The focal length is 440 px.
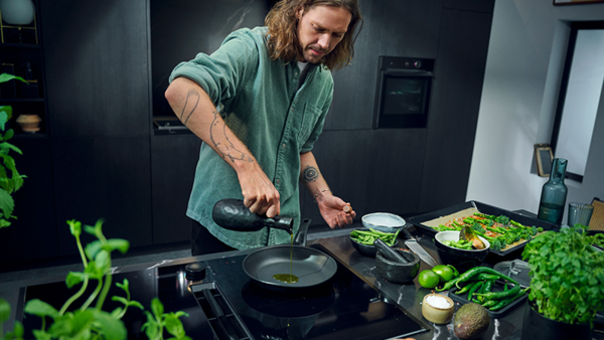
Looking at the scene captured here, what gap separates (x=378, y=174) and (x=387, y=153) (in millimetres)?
207

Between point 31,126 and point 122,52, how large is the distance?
2.39 feet

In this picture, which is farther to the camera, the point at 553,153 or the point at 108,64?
the point at 553,153

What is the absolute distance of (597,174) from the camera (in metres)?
3.47

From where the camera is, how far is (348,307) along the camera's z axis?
44.0 inches

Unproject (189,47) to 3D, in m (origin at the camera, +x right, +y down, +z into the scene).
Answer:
(-0.89, -0.97, 3.46)

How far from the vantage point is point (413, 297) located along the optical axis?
120cm

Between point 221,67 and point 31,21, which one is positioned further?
point 31,21

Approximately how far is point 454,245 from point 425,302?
350 mm

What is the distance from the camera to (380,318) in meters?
1.07

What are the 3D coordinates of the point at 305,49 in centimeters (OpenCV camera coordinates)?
(1, -39, 143)

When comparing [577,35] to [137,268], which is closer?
[137,268]

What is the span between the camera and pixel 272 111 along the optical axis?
5.05ft

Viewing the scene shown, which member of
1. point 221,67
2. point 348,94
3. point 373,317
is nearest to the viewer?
point 373,317

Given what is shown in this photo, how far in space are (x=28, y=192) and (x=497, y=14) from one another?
411 centimetres

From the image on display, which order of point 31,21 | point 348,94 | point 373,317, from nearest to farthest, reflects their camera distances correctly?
1. point 373,317
2. point 31,21
3. point 348,94

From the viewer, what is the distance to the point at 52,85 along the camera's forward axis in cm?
271

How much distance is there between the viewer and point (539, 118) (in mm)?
3838

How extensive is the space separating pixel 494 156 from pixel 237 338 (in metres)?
3.92

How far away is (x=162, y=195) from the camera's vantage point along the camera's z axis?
10.4 ft

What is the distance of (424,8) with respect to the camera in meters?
3.73

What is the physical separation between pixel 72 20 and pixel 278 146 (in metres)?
1.89

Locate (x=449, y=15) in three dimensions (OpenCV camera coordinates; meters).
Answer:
(1.30, -1.37, 3.86)
